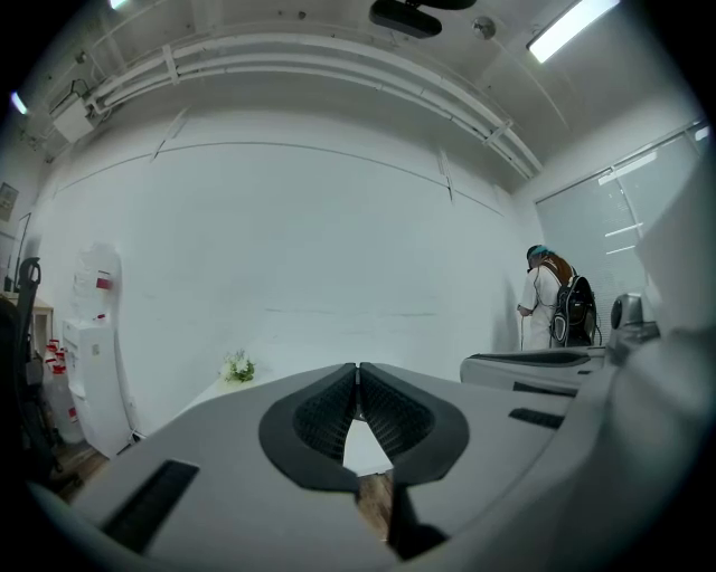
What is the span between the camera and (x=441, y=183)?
124.5 cm

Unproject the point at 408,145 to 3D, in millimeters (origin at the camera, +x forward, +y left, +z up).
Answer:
(1221, -457, 1232)

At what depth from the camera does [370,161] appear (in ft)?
3.500

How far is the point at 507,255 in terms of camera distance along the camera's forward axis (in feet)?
4.618

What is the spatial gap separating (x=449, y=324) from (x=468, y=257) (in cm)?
57.0

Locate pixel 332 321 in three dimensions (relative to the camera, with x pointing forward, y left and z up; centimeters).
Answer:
(84.5, 12.6, -19.2)

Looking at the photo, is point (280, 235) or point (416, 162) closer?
point (280, 235)

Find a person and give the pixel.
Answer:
(543, 301)

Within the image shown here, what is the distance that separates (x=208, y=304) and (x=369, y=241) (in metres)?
0.930

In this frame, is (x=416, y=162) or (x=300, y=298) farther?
(x=416, y=162)

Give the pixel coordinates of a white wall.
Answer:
[335,246]

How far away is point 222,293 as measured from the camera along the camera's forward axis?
0.707 meters

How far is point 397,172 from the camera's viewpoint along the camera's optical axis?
44.04 inches

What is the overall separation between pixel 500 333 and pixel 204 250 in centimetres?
225.2

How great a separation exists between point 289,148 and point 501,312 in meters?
2.165

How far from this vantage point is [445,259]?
3.671 feet

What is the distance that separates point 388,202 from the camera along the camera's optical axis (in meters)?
1.048

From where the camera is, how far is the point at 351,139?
3.466 feet

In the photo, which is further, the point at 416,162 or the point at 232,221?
the point at 416,162
